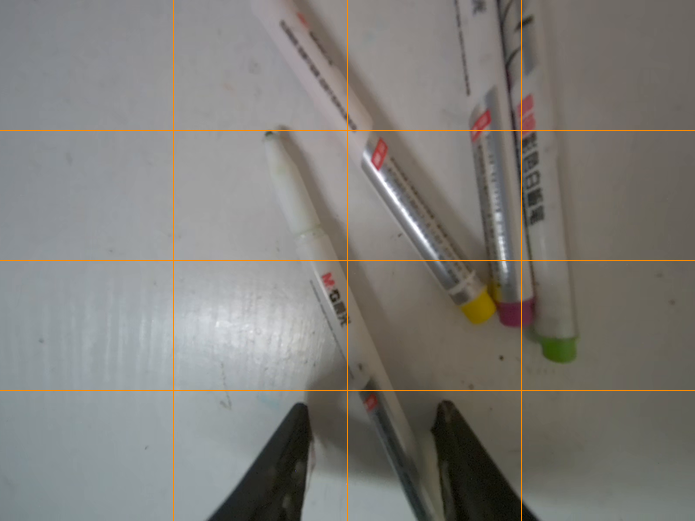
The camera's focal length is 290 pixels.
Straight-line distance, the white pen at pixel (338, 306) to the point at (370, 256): 1.7cm.
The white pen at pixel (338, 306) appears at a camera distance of 8.7cm.
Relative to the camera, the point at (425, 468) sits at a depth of 9.5cm.
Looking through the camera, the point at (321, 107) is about 7.8cm away.
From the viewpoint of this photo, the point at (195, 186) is 9.1cm away.
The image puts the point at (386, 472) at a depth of 10.0cm.
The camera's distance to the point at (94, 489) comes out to 11.6cm.
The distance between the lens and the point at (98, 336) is 10.5cm.
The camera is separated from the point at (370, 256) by 8.8cm.
